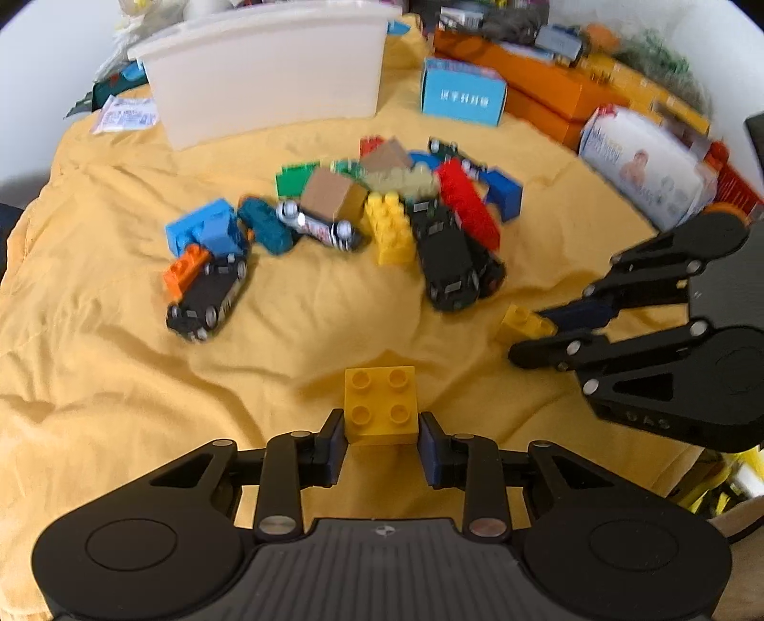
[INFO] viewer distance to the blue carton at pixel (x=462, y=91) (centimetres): 33
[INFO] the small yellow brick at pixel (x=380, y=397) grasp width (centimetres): 3
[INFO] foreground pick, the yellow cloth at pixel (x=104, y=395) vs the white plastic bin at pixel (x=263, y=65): yellow cloth
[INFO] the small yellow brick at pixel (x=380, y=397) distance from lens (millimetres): 145
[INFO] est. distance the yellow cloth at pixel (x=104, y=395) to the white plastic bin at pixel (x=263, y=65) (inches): 12
